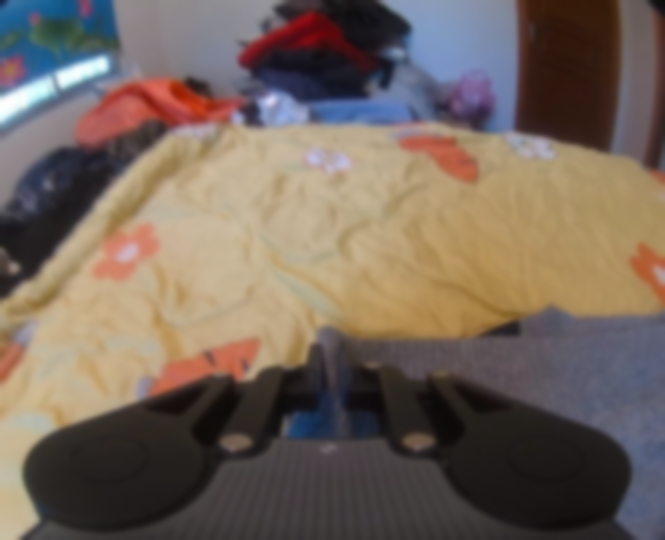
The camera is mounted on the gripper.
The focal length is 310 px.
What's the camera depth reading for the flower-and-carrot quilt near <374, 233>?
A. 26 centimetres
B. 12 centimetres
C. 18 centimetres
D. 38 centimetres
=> A. 26 centimetres
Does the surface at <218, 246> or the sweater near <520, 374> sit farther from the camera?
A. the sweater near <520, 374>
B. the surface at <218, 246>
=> B. the surface at <218, 246>
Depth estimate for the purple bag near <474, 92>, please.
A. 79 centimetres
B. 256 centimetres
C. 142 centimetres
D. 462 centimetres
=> C. 142 centimetres
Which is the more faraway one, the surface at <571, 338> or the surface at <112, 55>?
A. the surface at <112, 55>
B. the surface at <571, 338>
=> A. the surface at <112, 55>
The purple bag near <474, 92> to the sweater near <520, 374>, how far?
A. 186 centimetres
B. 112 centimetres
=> A. 186 centimetres
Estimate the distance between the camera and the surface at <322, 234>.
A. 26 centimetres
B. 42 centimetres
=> A. 26 centimetres
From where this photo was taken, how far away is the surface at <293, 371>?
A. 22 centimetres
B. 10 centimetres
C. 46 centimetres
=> B. 10 centimetres
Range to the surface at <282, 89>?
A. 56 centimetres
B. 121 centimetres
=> B. 121 centimetres
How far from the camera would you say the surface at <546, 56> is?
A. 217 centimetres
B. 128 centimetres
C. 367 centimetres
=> B. 128 centimetres
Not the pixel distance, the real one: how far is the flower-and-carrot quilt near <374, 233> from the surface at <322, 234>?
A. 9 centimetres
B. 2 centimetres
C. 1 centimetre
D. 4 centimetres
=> D. 4 centimetres
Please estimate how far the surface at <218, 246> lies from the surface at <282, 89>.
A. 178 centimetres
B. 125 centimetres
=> B. 125 centimetres
